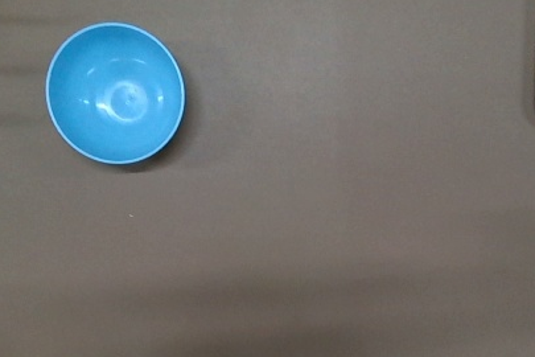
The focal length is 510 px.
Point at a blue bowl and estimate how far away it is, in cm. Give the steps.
Pixel: (116, 89)
Opposite edges: (115, 23), (115, 163)
Size in pixels = 163 - 23 = 140 px
True size ~ 13.4 cm
Depth = focal length * true size / size in pixels = 510 * 13.4 / 140 = 48.8 cm
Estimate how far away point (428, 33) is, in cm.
54.9
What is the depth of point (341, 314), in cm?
59.3
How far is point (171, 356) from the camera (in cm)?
59.2
